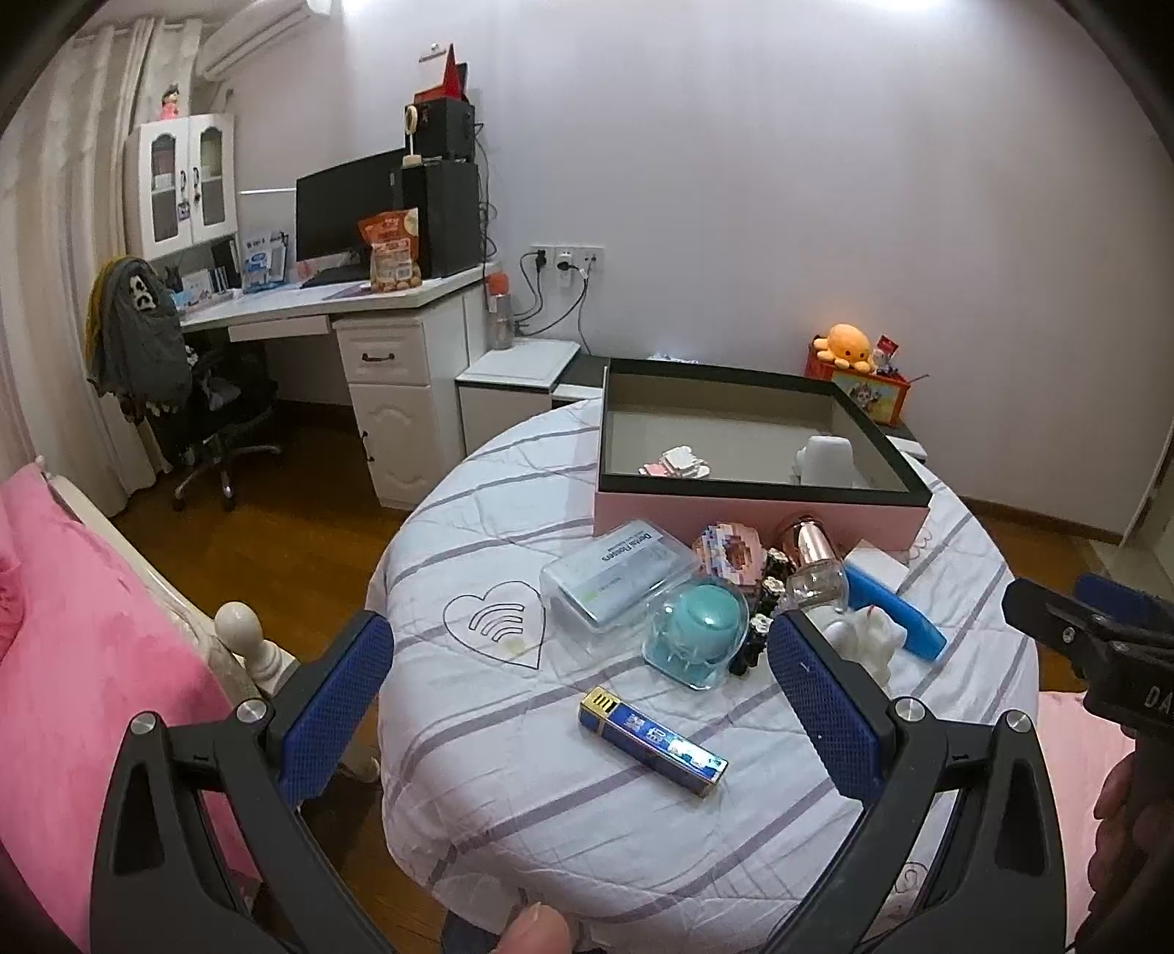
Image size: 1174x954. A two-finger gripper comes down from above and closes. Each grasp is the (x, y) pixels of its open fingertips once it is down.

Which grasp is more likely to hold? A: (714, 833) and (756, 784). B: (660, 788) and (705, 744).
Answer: B

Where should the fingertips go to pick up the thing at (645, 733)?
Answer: [[627, 774], [669, 718]]

